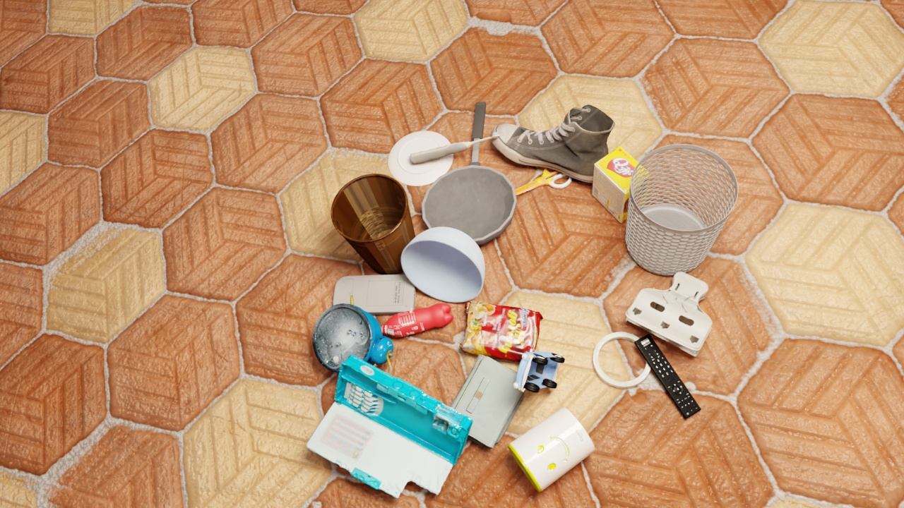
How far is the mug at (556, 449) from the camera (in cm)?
98.3
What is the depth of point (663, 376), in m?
1.026
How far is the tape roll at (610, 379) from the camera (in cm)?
106.0
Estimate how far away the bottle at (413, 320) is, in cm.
113.3
